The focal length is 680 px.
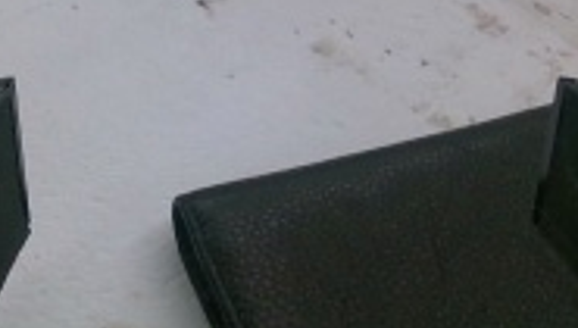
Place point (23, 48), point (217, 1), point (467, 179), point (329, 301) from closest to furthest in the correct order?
point (329, 301) → point (467, 179) → point (23, 48) → point (217, 1)

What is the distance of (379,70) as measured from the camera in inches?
9.91

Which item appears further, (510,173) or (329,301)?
(510,173)

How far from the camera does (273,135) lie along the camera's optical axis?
21.9 centimetres

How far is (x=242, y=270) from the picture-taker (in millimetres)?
163

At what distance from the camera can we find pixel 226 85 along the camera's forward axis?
9.13 inches

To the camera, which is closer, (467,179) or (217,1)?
(467,179)

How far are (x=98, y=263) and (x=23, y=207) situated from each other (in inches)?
2.93

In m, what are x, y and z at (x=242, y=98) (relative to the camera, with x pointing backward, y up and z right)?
(-0.229, 0.022, -0.016)

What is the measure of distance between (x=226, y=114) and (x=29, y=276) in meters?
0.084

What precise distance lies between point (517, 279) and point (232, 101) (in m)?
0.104

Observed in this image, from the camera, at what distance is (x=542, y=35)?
0.283 m

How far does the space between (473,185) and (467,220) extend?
0.50 inches

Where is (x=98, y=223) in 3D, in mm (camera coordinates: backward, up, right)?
(-184, -16, -53)

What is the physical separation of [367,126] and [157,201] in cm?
7.7

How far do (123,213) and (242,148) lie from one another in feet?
0.146

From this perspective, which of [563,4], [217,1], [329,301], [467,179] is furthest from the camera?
[563,4]

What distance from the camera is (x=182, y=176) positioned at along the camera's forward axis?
0.202m

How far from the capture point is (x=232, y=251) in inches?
6.55

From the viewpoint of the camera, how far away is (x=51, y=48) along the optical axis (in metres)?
0.231

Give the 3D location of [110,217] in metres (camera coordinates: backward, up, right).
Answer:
(-0.186, -0.015, -0.050)

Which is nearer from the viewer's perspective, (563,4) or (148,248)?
(148,248)

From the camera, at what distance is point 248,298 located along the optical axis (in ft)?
0.520
